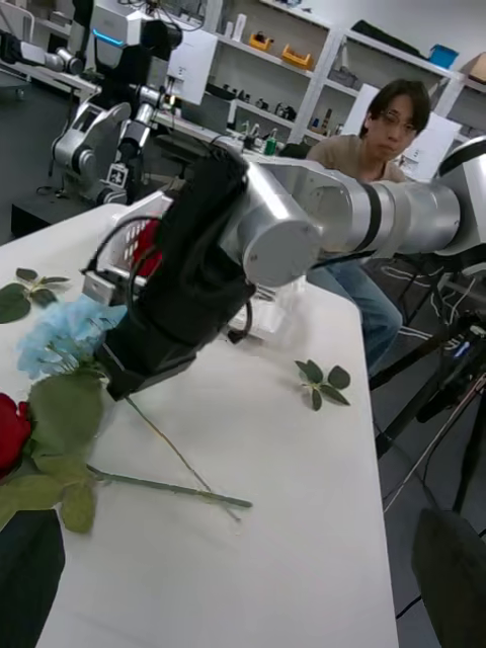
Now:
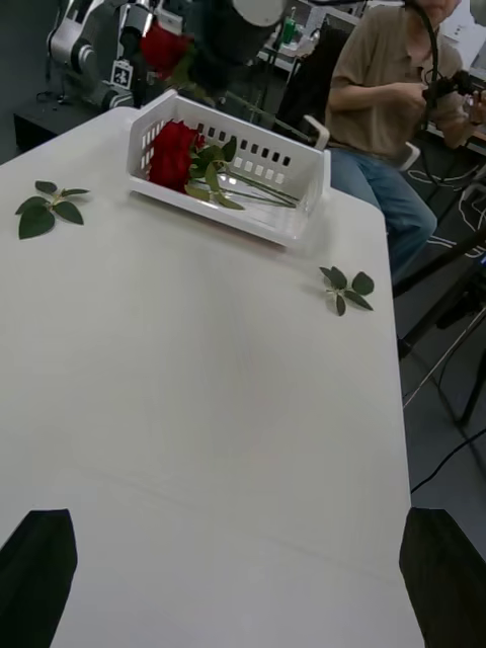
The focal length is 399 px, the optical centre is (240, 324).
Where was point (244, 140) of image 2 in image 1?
hidden
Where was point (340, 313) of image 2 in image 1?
[316, 408]
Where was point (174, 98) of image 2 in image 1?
[160, 199]
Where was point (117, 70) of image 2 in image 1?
[114, 171]
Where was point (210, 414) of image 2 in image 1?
[172, 521]
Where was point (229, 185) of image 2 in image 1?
hidden
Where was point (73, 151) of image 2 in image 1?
[59, 241]
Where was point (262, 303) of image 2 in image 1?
[236, 396]
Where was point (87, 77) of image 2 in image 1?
[85, 176]
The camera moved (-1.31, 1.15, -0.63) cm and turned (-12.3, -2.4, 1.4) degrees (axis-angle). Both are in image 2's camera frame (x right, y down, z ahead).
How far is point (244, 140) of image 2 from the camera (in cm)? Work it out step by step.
Same point in image 1: hidden, so can't triangulate
Depth ≈ 85.5 cm
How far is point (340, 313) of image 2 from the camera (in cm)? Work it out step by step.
Same point in image 1: (316, 408)
Lens distortion: small
Corrected for the turn = (316, 408) rotated by (12.3, 2.4, -1.4) degrees = (333, 319)
Parallax in x = 333 - 340 = -7 px, too small to triangulate
Depth ≈ 65.9 cm
